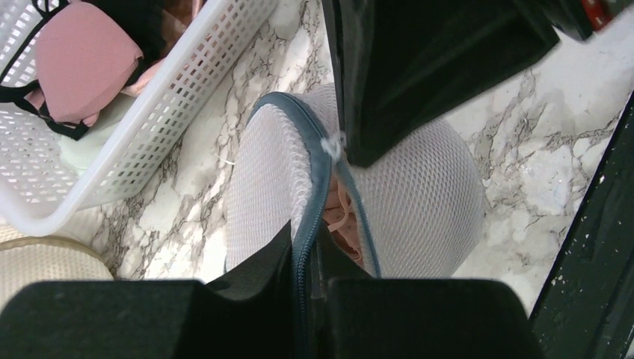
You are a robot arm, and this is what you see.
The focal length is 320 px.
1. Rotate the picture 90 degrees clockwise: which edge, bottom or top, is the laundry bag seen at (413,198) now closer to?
bottom
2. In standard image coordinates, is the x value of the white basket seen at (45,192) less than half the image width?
yes
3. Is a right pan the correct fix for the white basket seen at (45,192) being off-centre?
no
